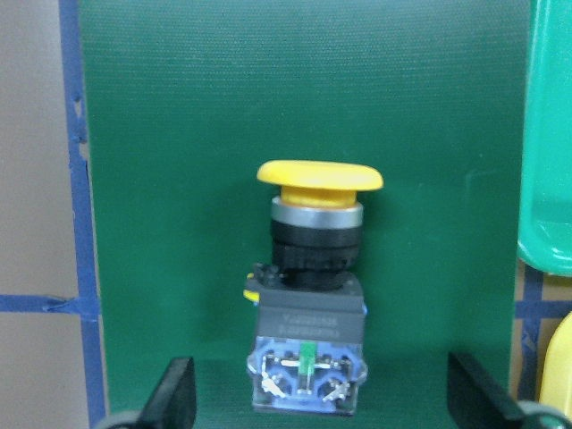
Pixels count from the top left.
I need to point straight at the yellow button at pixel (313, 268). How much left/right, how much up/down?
4 millimeters left; 46 millimeters up.
